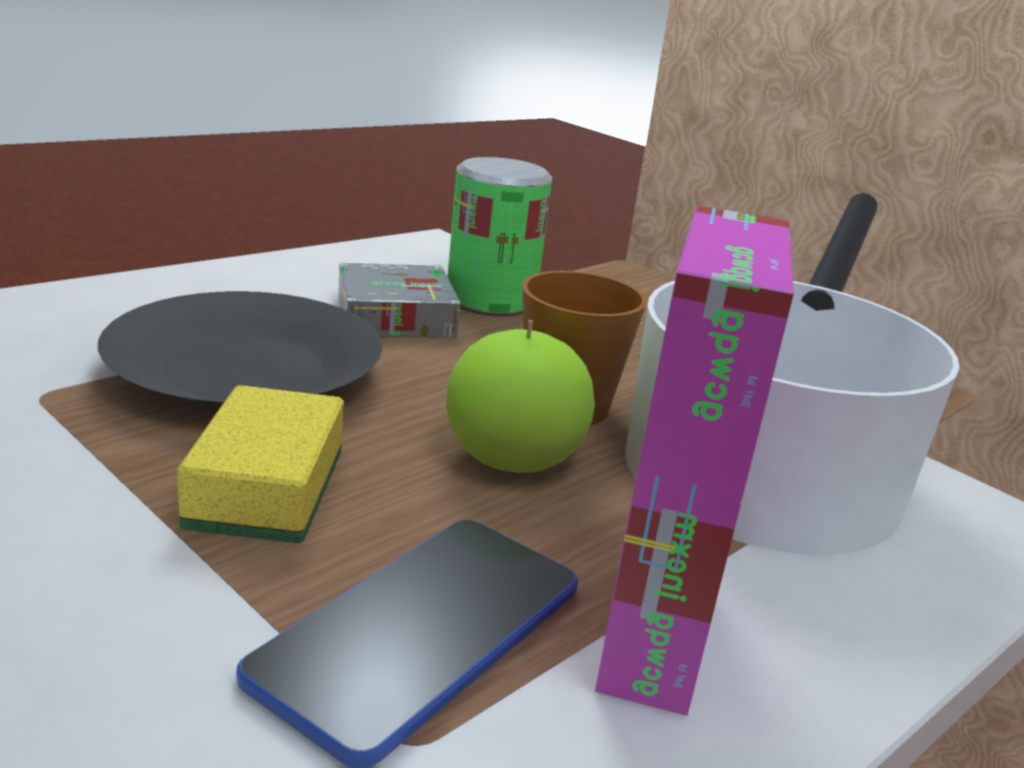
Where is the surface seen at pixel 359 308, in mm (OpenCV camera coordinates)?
(-108, -54, 690)

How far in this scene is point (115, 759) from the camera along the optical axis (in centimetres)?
34.3

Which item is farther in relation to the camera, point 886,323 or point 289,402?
point 886,323

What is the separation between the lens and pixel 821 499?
0.495 m

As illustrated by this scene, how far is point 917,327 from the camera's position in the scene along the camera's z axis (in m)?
0.570

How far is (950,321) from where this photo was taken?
0.914 meters

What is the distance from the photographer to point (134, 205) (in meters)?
3.882

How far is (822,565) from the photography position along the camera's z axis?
50.3 cm

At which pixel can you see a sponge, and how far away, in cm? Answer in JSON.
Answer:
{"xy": [261, 465], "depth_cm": 46.3}

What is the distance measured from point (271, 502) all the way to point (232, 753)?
0.133 m

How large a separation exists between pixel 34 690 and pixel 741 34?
90.9 centimetres

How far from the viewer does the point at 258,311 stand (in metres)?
0.683

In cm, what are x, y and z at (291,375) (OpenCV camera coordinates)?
(-14.1, -0.5, 62.2)

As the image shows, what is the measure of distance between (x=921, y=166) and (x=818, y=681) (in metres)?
0.635

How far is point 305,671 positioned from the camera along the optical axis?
380 mm

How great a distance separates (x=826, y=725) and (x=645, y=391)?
205mm

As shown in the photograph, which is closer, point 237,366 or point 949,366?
point 949,366

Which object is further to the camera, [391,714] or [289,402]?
[289,402]
